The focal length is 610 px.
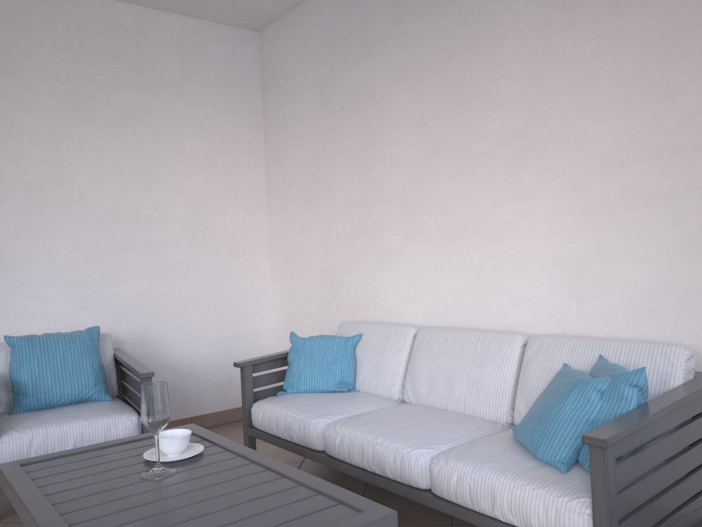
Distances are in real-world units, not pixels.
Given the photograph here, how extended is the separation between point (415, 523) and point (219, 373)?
2.19 m

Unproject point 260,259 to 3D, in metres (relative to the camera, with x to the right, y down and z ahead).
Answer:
(-0.68, -0.03, 4.58)

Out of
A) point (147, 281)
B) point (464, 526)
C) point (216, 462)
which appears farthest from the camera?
point (147, 281)

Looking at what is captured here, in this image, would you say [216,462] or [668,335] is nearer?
[216,462]

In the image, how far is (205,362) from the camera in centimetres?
428

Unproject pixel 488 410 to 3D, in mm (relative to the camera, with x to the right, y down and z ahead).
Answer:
(591, 629, 2613)

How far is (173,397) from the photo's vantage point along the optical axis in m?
4.13

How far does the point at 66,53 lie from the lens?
3.78m

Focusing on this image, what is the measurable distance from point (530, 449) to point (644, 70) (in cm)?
150

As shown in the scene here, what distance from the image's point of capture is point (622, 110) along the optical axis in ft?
7.95

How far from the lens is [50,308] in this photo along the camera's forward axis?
12.1 feet

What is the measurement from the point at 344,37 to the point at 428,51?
78 cm

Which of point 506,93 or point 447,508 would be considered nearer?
point 447,508

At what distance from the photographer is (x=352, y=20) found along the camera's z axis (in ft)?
12.3

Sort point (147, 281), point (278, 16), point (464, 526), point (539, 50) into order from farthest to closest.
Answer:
point (278, 16), point (147, 281), point (539, 50), point (464, 526)

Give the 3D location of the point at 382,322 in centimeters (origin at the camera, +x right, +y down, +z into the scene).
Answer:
(18, 33, 338)

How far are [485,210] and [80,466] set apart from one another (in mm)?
2057

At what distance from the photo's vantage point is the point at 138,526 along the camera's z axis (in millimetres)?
1526

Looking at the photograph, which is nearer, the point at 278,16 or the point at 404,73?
the point at 404,73

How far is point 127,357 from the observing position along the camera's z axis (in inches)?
138

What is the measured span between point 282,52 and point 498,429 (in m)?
3.09

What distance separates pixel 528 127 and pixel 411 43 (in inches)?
37.4

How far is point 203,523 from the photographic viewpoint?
1524mm
